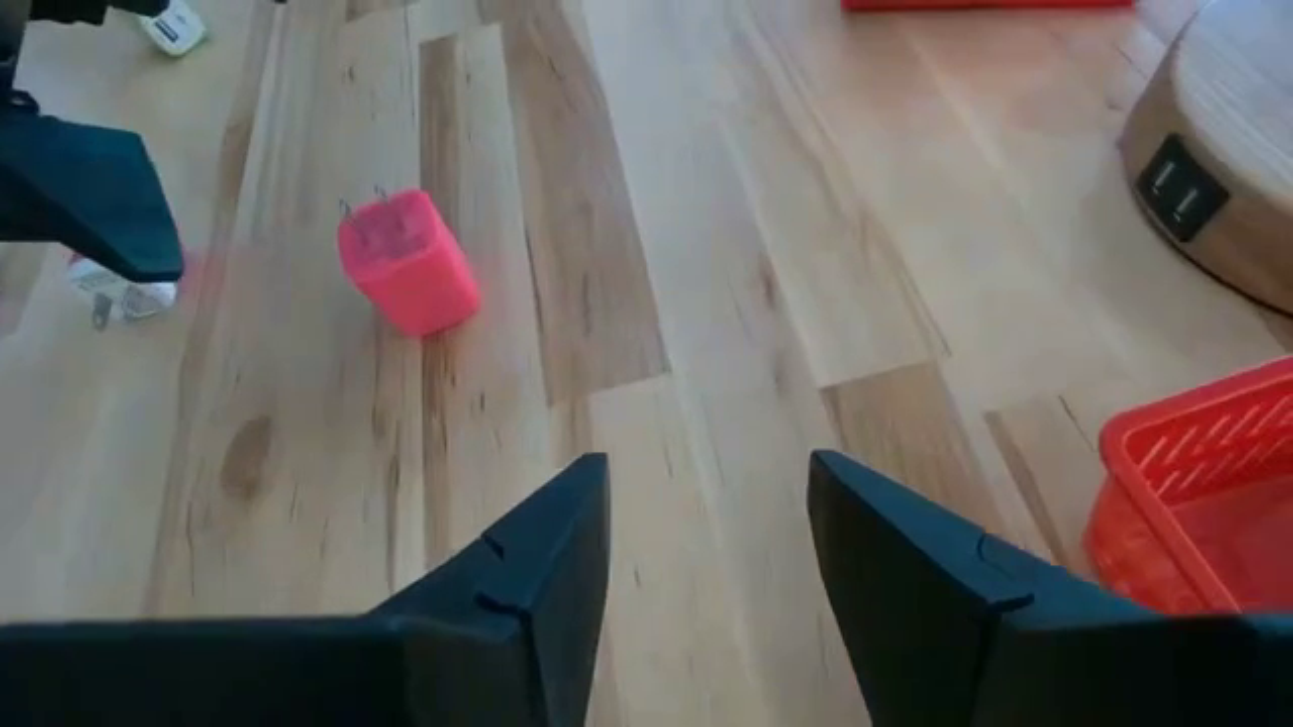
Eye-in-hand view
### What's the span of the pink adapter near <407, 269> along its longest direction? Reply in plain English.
Based on the photo, the length of the pink adapter near <407, 269> is estimated at 1.9 inches.

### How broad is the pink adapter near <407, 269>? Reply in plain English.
The pink adapter near <407, 269> has a width of 1.4 inches.

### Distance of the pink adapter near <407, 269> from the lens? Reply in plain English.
The distance between the lens and the pink adapter near <407, 269> is 8.4 inches.

